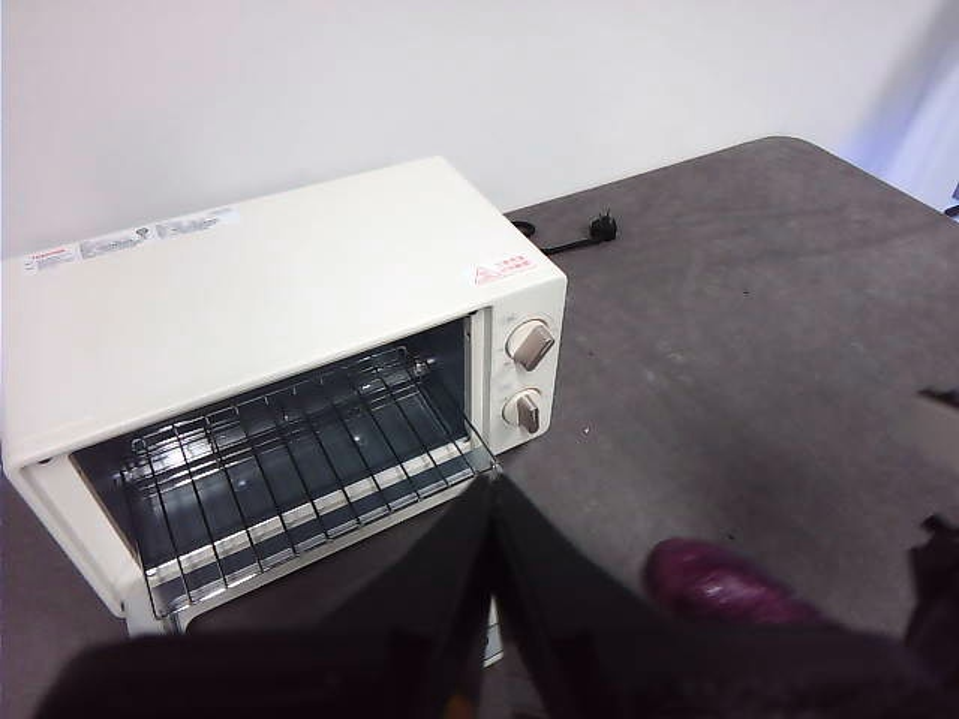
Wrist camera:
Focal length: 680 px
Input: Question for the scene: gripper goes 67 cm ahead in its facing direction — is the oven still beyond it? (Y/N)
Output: N.
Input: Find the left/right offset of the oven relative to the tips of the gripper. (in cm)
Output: About 14.4 cm left, I think.
